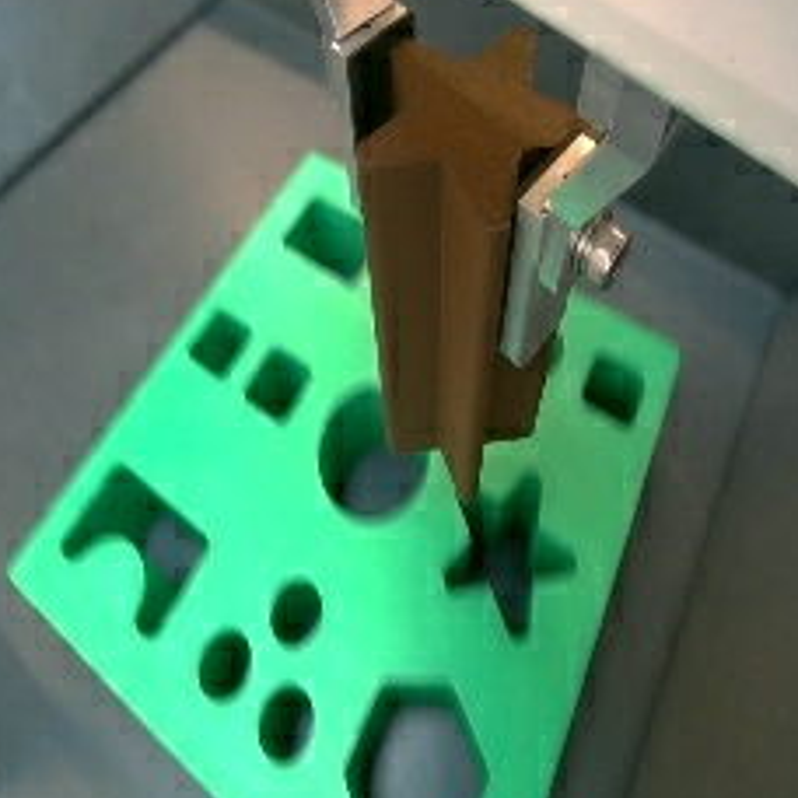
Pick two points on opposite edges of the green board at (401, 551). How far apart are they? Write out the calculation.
Physical size ~ 22.9 cm
Opposite edges: (128, 407), (589, 651)
Apparent size = sqrt((589 - 128)**2 + (651 - 407)**2) = 522 px
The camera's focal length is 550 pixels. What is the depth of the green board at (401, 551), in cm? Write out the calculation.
Depth = focal length * physical size / apparent size = 550 * 22.9 / 522 = 24.1 cm
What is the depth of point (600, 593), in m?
0.22
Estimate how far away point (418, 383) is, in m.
0.17
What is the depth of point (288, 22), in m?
0.48
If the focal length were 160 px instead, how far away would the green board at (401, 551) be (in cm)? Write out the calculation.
Depth = focal length * physical size / apparent size = 160 * 22.9 / 522 = 7.0 cm
